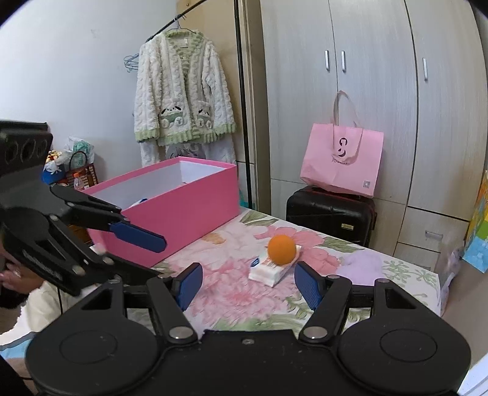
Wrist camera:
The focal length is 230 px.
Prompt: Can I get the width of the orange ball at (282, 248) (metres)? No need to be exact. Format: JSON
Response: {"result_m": 0.04}

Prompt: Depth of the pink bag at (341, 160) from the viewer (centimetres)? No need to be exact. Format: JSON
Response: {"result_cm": 81}

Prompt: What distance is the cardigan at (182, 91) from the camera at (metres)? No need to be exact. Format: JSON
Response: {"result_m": 0.99}

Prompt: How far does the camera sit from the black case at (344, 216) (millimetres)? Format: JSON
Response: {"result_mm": 785}

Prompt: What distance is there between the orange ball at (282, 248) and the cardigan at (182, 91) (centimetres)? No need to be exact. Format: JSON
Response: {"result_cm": 103}

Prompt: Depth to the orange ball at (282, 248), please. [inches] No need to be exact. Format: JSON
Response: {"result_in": 12}

